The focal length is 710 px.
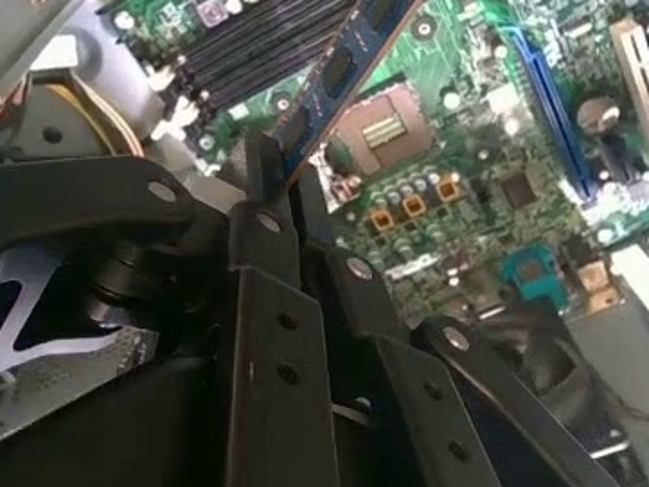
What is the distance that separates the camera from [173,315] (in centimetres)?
11.1

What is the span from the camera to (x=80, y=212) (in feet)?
0.302

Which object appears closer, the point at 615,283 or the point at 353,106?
the point at 353,106

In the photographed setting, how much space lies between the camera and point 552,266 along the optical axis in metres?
0.396

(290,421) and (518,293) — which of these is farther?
(518,293)

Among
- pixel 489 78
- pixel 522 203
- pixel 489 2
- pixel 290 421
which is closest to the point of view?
pixel 290 421

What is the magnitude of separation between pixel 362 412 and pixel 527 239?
0.331 metres

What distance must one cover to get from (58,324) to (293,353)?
0.129 feet

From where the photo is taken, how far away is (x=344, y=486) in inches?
3.18

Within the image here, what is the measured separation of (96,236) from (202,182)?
0.037 m

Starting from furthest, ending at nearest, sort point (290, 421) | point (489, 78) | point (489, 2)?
point (489, 78), point (489, 2), point (290, 421)

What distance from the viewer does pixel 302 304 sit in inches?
3.84

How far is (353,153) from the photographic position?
0.364m

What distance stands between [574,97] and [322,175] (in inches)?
5.07

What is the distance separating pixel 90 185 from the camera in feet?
0.324

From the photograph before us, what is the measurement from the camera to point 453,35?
1.101 feet

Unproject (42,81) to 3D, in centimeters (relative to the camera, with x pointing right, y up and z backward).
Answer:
(-13.4, 7.7, -32.1)

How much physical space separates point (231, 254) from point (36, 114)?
0.935 feet

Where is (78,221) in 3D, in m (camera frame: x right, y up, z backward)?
(-0.033, 0.003, -0.091)

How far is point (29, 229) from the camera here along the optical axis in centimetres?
8.4

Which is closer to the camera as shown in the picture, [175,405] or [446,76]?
[175,405]

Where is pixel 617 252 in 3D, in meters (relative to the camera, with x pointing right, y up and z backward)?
(0.159, -0.004, -0.408)

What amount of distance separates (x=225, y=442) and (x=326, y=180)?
0.304 meters
